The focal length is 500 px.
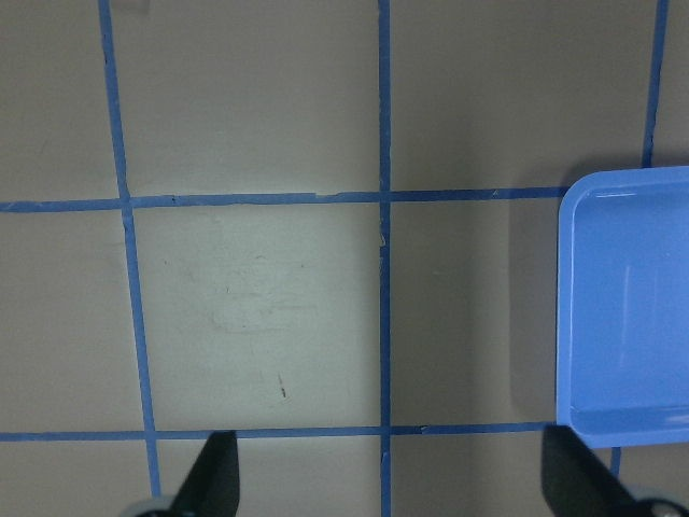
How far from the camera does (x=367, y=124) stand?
0.450m

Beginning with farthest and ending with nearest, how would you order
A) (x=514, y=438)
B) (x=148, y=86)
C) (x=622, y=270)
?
(x=514, y=438), (x=622, y=270), (x=148, y=86)

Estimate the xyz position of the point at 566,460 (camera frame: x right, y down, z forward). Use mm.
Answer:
(56, 51, 128)

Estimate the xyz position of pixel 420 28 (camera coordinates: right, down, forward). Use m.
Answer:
(0.064, -0.202, 0.435)

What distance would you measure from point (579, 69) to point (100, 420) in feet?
1.862

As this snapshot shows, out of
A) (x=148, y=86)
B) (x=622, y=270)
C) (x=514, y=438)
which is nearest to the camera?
(x=148, y=86)

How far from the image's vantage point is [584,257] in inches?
18.71

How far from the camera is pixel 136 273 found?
0.476 metres

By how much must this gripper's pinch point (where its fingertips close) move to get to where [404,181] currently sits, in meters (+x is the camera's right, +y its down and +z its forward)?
(0.040, -0.130, 0.300)

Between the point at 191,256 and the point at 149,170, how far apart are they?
0.087 m

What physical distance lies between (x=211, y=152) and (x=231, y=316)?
0.511ft

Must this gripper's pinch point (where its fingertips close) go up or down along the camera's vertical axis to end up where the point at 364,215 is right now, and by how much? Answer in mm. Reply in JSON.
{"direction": "up", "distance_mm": 99}

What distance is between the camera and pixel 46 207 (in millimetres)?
463

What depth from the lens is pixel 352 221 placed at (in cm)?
46.8

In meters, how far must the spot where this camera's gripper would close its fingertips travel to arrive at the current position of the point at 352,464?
0.390

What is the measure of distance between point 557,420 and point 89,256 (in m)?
0.472

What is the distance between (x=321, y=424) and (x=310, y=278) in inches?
6.06

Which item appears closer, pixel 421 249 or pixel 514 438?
pixel 421 249

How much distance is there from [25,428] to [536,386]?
0.520 m

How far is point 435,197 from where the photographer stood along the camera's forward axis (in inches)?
18.27

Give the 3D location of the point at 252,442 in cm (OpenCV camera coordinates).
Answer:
(-9.7, 18.6, 51.2)

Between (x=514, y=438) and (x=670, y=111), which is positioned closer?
(x=670, y=111)

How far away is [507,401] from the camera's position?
0.505 meters

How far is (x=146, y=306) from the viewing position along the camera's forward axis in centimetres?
48.2

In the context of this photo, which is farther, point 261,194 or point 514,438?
point 514,438

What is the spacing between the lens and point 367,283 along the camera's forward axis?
1.574ft

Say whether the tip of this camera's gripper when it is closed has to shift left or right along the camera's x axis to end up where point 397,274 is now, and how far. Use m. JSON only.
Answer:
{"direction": "right", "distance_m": 0.036}
